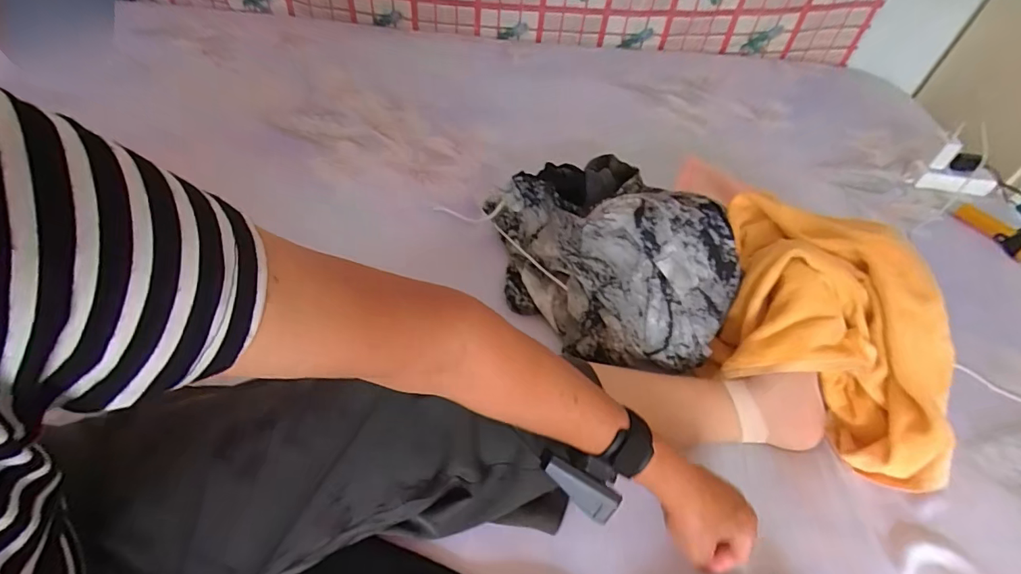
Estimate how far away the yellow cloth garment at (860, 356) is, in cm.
52.8
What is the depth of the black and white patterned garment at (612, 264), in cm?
61.5
